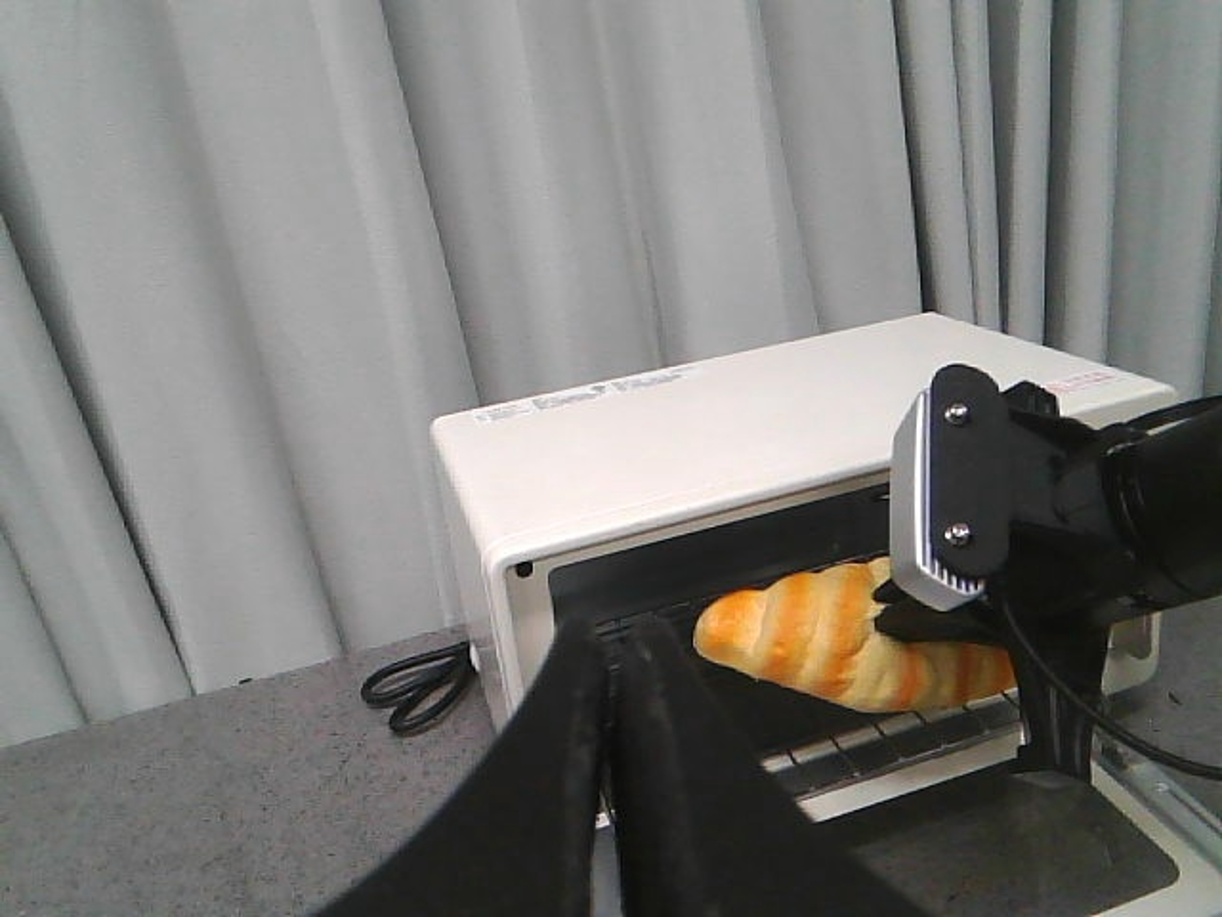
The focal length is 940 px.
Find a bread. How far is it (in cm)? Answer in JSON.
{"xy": [804, 635], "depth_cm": 42.1}
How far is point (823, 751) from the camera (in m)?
0.49
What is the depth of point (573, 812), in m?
0.07
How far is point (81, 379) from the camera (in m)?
0.61
